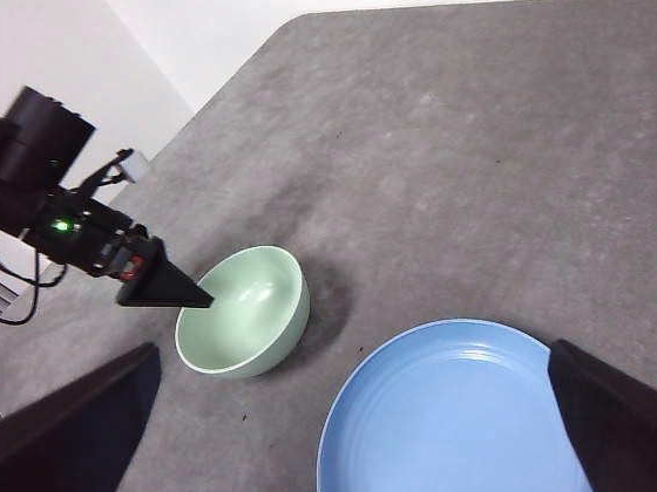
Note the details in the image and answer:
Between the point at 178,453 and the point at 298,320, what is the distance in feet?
0.529

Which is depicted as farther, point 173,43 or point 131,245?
point 173,43

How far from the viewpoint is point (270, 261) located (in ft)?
1.814

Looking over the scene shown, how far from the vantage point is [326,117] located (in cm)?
73.5

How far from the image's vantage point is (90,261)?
17.73 inches

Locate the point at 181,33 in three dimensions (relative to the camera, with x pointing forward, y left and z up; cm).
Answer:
(126.0, 34.7, 50.4)

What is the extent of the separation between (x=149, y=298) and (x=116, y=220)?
0.242 feet

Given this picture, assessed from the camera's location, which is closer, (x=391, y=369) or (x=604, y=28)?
(x=391, y=369)

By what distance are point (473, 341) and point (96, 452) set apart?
35.2 centimetres

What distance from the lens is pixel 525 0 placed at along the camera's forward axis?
70.2cm

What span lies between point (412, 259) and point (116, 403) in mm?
422

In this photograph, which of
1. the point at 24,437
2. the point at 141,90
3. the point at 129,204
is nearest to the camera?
the point at 24,437

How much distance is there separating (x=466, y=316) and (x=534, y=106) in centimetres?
26.8

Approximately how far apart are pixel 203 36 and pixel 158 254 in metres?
0.893

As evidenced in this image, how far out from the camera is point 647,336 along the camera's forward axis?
14.63 inches

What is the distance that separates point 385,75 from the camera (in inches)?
29.03

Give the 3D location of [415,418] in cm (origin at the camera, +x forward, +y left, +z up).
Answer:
(40.5, -6.7, -13.2)

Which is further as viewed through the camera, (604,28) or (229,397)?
(604,28)

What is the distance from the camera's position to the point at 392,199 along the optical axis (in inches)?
22.63

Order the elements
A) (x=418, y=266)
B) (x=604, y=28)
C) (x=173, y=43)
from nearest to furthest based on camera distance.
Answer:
(x=418, y=266) < (x=604, y=28) < (x=173, y=43)

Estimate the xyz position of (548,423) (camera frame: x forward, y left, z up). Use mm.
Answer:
(366, -153, -124)

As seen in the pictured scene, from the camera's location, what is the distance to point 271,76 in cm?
88.5

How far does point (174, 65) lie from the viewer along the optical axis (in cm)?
139.7
